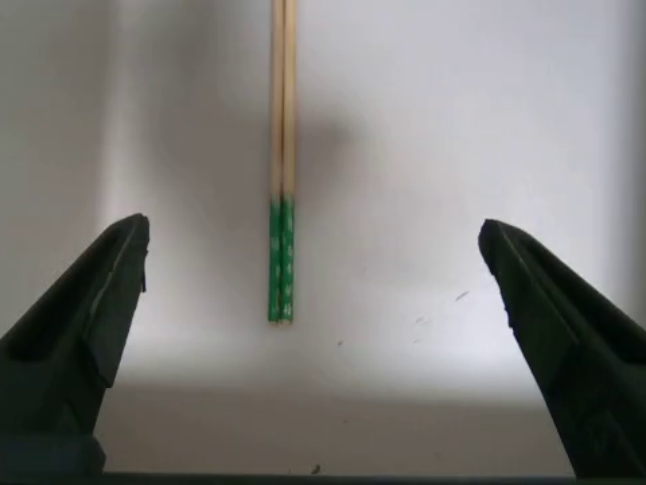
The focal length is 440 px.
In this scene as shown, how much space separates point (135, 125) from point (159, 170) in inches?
1.20

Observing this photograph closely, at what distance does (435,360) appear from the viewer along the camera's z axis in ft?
0.884

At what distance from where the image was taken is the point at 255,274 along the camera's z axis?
0.872 feet

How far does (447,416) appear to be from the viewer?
0.879 ft

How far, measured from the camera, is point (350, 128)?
0.276 metres

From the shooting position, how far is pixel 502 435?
269mm

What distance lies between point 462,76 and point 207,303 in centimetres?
21.1

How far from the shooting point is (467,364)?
27.1 centimetres

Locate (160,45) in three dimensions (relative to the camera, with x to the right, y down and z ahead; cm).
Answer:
(-10.1, -12.3, 26.6)

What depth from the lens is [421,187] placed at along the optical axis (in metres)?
0.275

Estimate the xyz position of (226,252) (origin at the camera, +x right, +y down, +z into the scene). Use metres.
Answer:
(-0.059, 0.006, 0.265)

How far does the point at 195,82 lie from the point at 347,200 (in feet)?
0.392

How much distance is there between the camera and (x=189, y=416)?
0.840ft

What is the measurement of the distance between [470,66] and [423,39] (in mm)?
34

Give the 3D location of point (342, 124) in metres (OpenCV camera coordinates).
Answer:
(0.011, -0.073, 0.276)

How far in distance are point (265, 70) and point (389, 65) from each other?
7.8cm

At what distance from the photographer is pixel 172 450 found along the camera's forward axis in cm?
25.4

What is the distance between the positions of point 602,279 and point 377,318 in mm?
135
